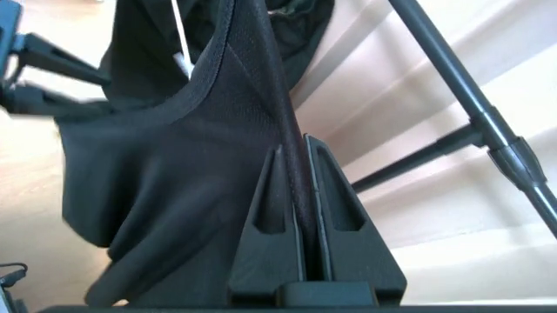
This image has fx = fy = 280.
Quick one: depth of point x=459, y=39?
It's about 47 cm away.
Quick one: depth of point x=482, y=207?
It's about 57 cm away.
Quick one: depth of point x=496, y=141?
It's about 28 cm away.
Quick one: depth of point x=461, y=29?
It's about 46 cm away.
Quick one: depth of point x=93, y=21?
It's about 138 cm away.
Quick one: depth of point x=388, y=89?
It's about 59 cm away.
